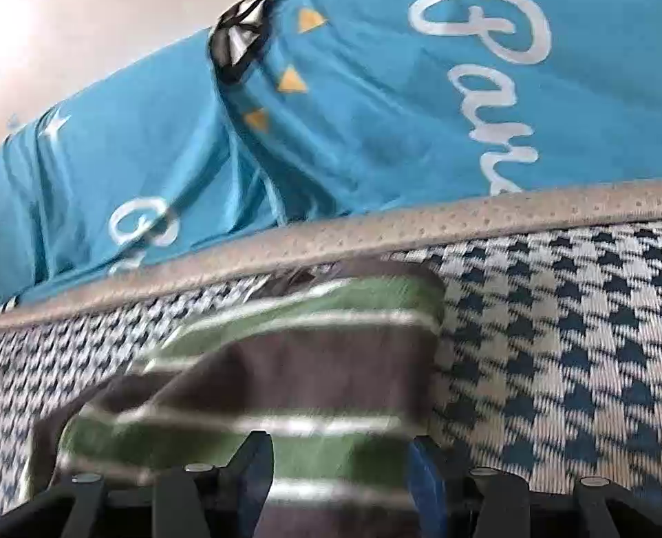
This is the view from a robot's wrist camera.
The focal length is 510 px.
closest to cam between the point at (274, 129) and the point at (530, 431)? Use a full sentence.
Comparing the point at (274, 129) with the point at (530, 431), the nearer to the camera is the point at (530, 431).

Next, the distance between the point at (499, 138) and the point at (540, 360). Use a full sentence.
distance from the point at (499, 138) to the point at (540, 360) is roughly 15.1 centimetres

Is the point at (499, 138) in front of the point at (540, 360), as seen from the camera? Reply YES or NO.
NO

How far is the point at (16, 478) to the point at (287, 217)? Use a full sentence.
The segment joining the point at (16, 478) and the point at (287, 217) has a length of 25.7 centimetres.

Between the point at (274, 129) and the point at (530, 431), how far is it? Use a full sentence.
A straight line from the point at (530, 431) to the point at (274, 129) would be 24.8 centimetres long.

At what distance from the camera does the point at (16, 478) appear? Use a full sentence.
The z-distance from the camera to the point at (16, 478) is 27.0 centimetres.

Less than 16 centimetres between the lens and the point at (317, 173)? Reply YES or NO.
NO

